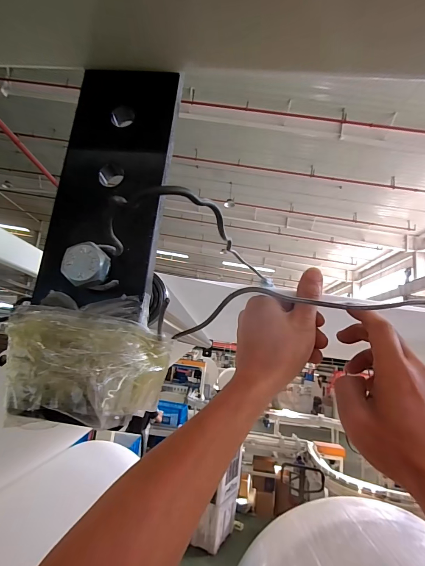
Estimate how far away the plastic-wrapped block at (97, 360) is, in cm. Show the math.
Endpoints: (5, 360), (168, 360)
Actual span ≈ 9.7 cm
Span in the image = 168 - 5 = 163 px
Focal length ≈ 320 px
Depth = focal length × actual span / span in the image = 320 × 9.7 / 163 = 19.0 cm
